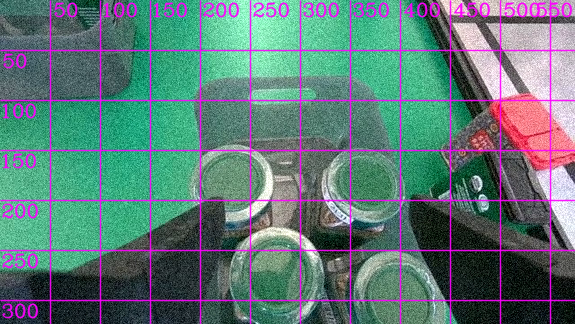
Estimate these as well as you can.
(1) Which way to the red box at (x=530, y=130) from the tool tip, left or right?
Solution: right
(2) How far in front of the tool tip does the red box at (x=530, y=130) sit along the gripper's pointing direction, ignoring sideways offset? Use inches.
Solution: 5.1 inches
